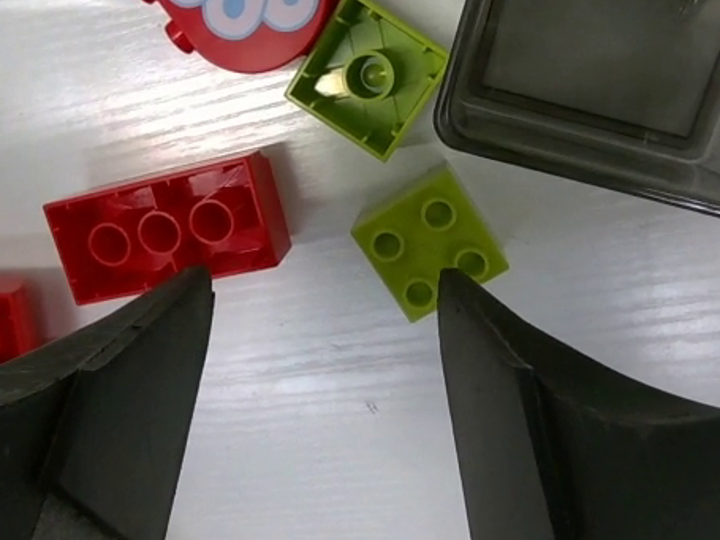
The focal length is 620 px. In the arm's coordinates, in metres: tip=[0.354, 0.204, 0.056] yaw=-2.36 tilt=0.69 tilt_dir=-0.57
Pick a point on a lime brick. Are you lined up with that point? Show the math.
Lime brick: at (428, 236)
Where the gripper would land if lowered vertically: (352, 240)
Offset right in the image ≈ 0.024 m
Offset up in the image ≈ 0.006 m
Image right, in the arm's axes = (cos(yaw), sin(yaw)) = (cos(-2.36), sin(-2.36)) = (-0.710, -0.704)
Image up, in the arm's axes = (-sin(yaw), cos(yaw)) = (0.704, -0.710)
Move = offset right × image right + offset up × image up = 0.024 × (-0.710, -0.704) + 0.006 × (0.704, -0.710) = (-0.013, -0.021) m
New position = tip + move = (0.354, 0.204) + (-0.013, -0.021) = (0.341, 0.183) m
Distance to move = √((-0.013)² + (-0.021)²) = 0.025 m
Lined up (within 0.02 m)? 0.025 ≥ 0.02, so no
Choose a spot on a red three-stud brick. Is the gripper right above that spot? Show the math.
Red three-stud brick: at (166, 224)
Where the gripper would land if lowered vertically: (352, 240)
Offset right in the image ≈ -0.049 m
Offset up in the image ≈ 0.008 m
Image right, in the arm's axes = (cos(yaw), sin(yaw)) = (cos(-2.36), sin(-2.36)) = (-0.710, -0.704)
Image up, in the arm's axes = (-sin(yaw), cos(yaw)) = (0.704, -0.710)
Move = offset right × image right + offset up × image up = -0.049 × (-0.710, -0.704) + 0.008 × (0.704, -0.710) = (0.040, 0.029) m
New position = tip + move = (0.354, 0.204) + (0.040, 0.029) = (0.394, 0.233) m
Distance to move = √(0.040² + 0.029²) = 0.049 m
Lined up (within 0.02 m)? 0.049 ≥ 0.02, so no
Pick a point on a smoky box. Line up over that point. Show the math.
Smoky box: at (602, 67)
Where the gripper would land if lowered vertically: (352, 240)
Offset right in the image ≈ 0.068 m
Offset up in the image ≈ 0.052 m
Image right, in the arm's axes = (cos(yaw), sin(yaw)) = (cos(-2.36), sin(-2.36)) = (-0.710, -0.704)
Image up, in the arm's axes = (-sin(yaw), cos(yaw)) = (0.704, -0.710)
Move = offset right × image right + offset up × image up = 0.068 × (-0.710, -0.704) + 0.052 × (0.704, -0.710) = (-0.012, -0.085) m
New position = tip + move = (0.354, 0.204) + (-0.012, -0.085) = (0.342, 0.119) m
Distance to move = √((-0.012)² + (-0.085)²) = 0.086 m
Lined up already (within 0.02 m)? 0.086 ≥ 0.02, so no
